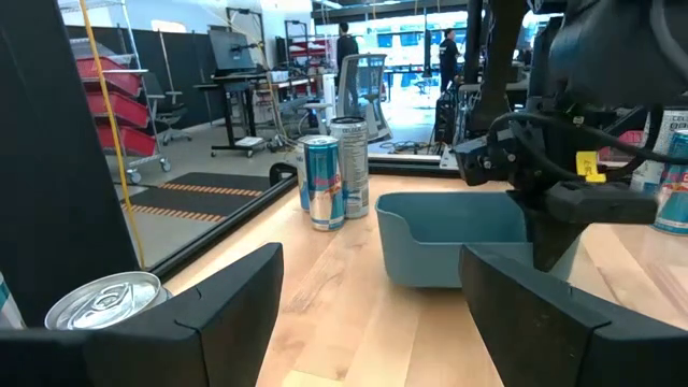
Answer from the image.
the spot at (1, 248) or the spot at (140, 62) nearer camera = spot at (1, 248)
which nearer the spot at (138, 122) or the spot at (252, 300) = spot at (252, 300)
closest between the spot at (601, 25) and the spot at (294, 68) = spot at (601, 25)
distance camera to the spot at (493, 70) (cm) = 57.9
true distance the spot at (1, 248) to the spot at (493, 70) (cm) = 150.8
